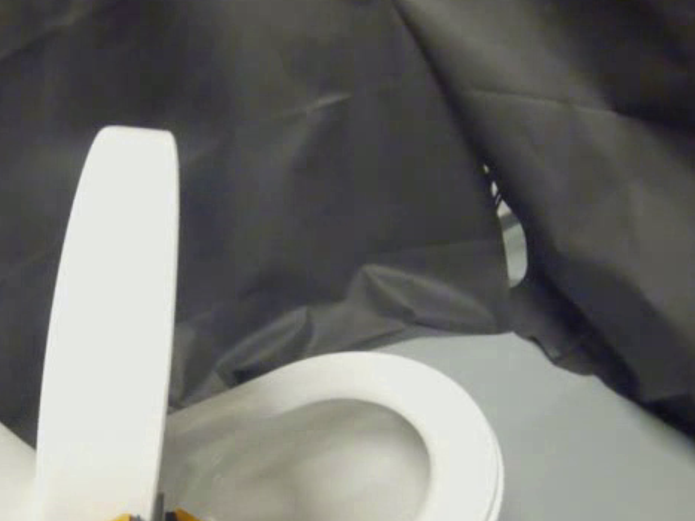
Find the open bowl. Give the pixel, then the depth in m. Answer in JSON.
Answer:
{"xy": [334, 487], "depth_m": 0.499}

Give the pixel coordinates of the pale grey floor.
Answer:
(601,502)

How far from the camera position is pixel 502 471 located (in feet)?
1.198

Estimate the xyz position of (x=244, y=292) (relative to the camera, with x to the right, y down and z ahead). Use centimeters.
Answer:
(-23.4, 8.4, 107.5)

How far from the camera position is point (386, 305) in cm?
121.7

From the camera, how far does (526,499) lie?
2.218 ft

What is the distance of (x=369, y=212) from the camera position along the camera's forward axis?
109.9cm

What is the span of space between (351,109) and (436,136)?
20.5 centimetres

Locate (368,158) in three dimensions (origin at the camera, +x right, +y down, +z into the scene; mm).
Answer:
(59, -252, 1036)

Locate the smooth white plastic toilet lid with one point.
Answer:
(107, 338)

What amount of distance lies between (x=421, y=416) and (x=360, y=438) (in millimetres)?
103

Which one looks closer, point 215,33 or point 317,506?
point 317,506

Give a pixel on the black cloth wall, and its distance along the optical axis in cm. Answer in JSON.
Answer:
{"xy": [319, 130], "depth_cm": 98.1}

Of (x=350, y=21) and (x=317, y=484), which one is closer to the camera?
(x=317, y=484)

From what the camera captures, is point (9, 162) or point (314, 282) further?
point (314, 282)

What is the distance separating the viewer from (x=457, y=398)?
43.9cm

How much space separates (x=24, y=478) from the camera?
15.79 inches

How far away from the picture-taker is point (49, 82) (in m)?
0.690

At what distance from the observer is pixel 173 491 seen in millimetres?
444

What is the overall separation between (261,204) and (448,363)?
582mm

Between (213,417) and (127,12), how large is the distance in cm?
80.4

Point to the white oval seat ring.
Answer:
(453,472)
